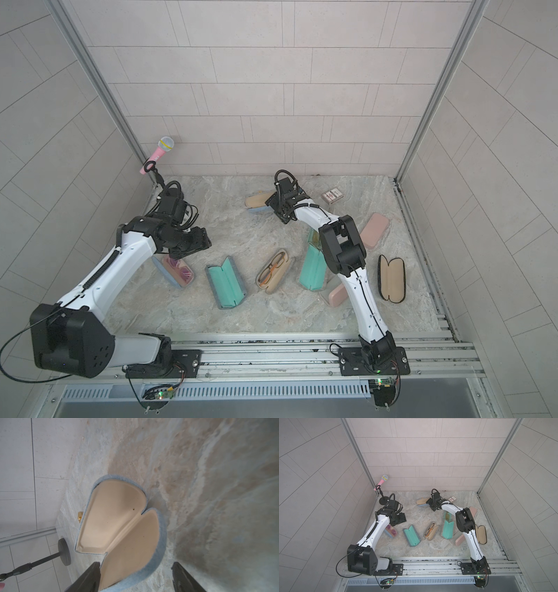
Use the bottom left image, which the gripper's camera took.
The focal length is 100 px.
From the wrist cam's point of view, where is the empty blue case at pixel x=120, y=516 relative to the gripper's aim, horizontally and vertically? Left: 2.2 cm; up: 1.8 cm.
How much further along its pointing direction must the tool tip go to reach the level of the empty blue case at pixel x=120, y=516? 5.5 cm.
